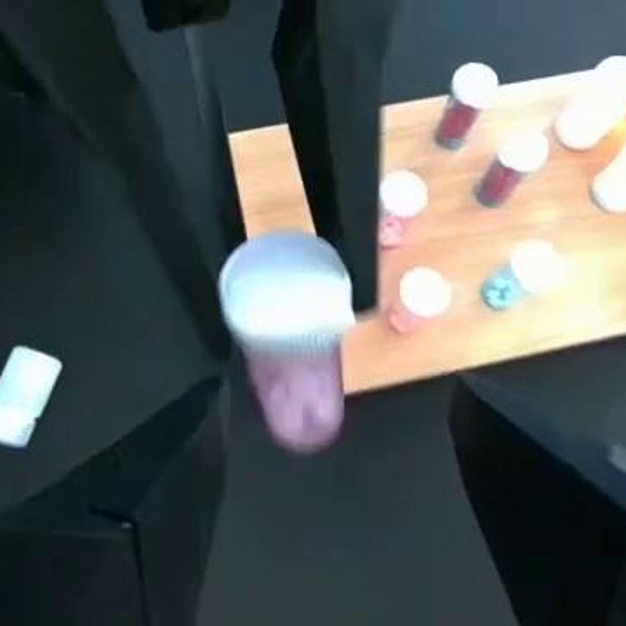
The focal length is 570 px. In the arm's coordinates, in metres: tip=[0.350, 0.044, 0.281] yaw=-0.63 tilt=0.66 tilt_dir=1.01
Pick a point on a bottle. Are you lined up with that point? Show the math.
Bottle: at (301, 399)
Where the gripper would land, going straight down: (351, 414)
Offset right in the image: about -0.011 m
Offset up in the image: about 0.003 m
Image right, in the arm's axes = (cos(yaw), sin(yaw)) = (cos(-0.63), sin(-0.63)) = (0.808, -0.589)
Image up, in the arm's axes = (-sin(yaw), cos(yaw)) = (0.589, 0.808)
Move = offset right * image right + offset up * image up = -0.011 * (0.808, -0.589) + 0.003 * (0.589, 0.808) = (-0.007, 0.009) m
Goal = tip + move = (0.350, 0.044) + (-0.007, 0.009) = (0.343, 0.053) m
Length of the move = sqrt((-0.007)^2 + 0.009^2) = 0.011 m
Lined up (within 0.02 m)? 0.011 < 0.02, so yes
